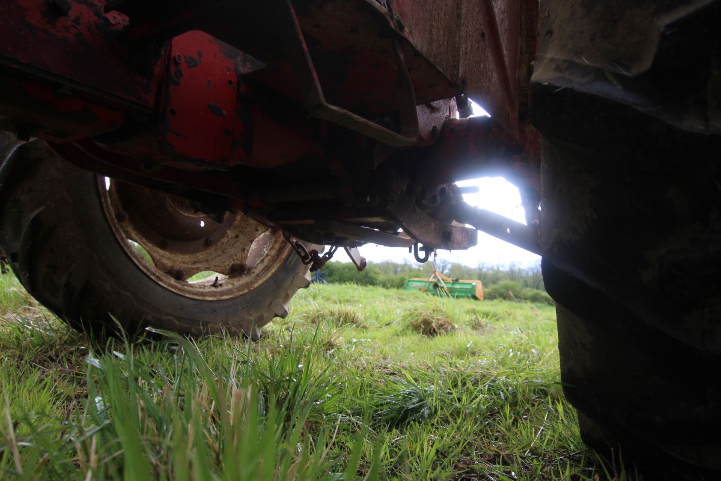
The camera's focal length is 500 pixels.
Which one's nearer, the metal bracket at pixel (430, 227) or the metal chain?
[1] the metal chain [2] the metal bracket
=> 2
Tell me the width of the metal bracket at pixel (430, 227) in the real world.
[1] 0.04 metres [2] 0.09 metres [3] 0.13 metres [4] 0.06 metres
=> 2
How long is the wheel rim, as best you can tell?
[1] 0.71 metres [2] 0.39 metres
=> 1
